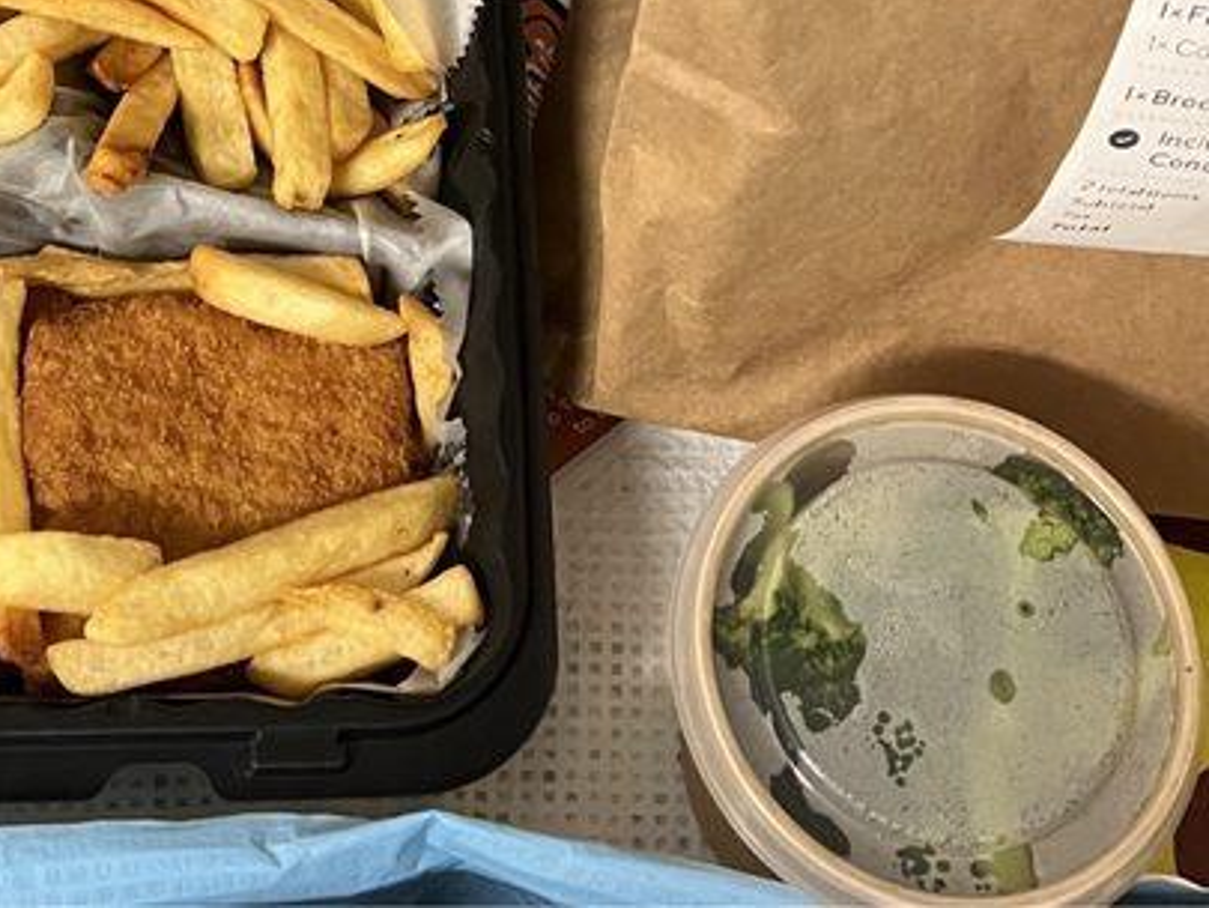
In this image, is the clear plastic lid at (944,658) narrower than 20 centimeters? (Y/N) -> Y.
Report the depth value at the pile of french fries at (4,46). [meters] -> 0.662
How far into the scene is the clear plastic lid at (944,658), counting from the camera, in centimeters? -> 60.7
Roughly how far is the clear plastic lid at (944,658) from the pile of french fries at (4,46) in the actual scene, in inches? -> 9.7
